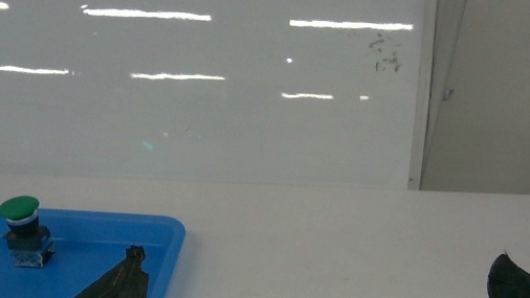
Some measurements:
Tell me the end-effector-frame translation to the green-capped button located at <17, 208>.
0.287 m left, 0.175 m down, 0.283 m forward.

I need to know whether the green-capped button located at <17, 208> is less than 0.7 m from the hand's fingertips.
Yes.

